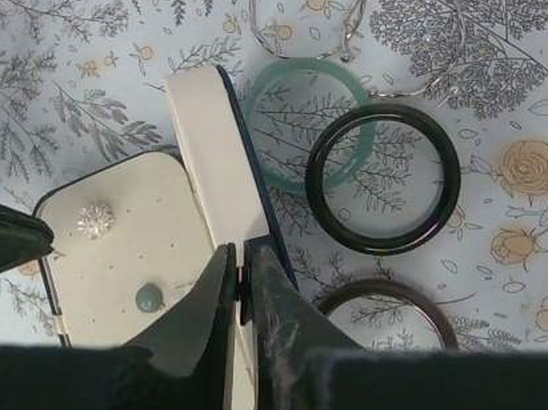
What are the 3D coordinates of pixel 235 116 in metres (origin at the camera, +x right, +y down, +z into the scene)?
(-0.013, -0.030, 0.176)

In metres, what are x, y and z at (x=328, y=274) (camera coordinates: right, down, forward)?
(0.029, 0.038, 0.286)

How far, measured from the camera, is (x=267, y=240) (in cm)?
16.7

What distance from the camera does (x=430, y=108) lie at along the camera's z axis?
270 mm

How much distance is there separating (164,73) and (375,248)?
16.1 centimetres

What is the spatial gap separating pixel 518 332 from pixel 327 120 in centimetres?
14.3

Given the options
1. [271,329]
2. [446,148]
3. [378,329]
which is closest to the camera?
[271,329]

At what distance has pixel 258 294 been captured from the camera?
0.107m

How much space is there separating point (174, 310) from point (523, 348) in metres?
0.221

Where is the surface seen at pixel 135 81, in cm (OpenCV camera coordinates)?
(-8.6, -7.7, 31.8)

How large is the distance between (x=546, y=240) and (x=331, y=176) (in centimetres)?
10.9

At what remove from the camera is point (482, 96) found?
26.3cm

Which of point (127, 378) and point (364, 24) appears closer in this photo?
point (127, 378)

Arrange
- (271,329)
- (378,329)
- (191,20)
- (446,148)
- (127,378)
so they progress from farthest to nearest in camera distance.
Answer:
(191,20) → (378,329) → (446,148) → (271,329) → (127,378)

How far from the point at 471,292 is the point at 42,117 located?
0.283 m

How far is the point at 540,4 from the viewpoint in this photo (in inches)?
10.01

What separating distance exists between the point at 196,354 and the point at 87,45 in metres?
0.304

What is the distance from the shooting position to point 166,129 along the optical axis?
1.027 ft

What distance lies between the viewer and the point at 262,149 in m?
0.296

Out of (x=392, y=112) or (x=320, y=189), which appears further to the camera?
(x=320, y=189)

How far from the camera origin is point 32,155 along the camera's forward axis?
34.2cm

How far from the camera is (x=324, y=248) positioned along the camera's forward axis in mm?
287

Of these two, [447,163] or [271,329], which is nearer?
[271,329]
